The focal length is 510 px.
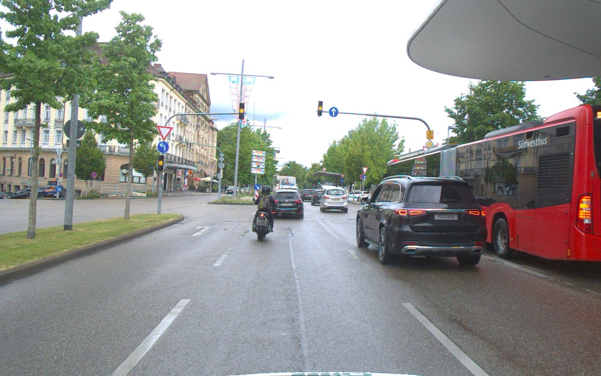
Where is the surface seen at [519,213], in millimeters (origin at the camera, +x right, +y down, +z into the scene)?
(4774, 610, 11279)

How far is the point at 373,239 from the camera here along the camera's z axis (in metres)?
12.6

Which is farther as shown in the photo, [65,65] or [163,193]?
[163,193]

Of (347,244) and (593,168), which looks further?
(347,244)

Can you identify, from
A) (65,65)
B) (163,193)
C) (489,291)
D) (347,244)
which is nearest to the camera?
(489,291)

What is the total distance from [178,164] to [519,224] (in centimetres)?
6980

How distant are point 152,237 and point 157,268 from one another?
18.9ft

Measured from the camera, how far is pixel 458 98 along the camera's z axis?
4511 centimetres

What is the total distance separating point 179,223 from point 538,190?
14759 millimetres

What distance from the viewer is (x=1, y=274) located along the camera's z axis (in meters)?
7.98

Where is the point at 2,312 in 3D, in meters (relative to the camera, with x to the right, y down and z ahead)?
(-3.58, 1.44, 5.98)

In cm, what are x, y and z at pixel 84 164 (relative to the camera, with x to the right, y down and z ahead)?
(-2625, -239, 6017)

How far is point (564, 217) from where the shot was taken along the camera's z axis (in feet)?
30.7

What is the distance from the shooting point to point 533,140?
10744 mm

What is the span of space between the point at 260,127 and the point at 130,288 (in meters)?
68.7

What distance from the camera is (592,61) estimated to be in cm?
2203

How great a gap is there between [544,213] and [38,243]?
11.5 meters

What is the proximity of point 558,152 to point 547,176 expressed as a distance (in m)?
0.58

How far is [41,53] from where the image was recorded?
1250 centimetres

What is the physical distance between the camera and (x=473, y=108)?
4228cm

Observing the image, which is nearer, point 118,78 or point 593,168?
point 593,168

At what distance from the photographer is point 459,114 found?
44.3 meters

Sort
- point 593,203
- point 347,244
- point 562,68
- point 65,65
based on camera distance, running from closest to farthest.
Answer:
point 593,203 < point 65,65 < point 347,244 < point 562,68
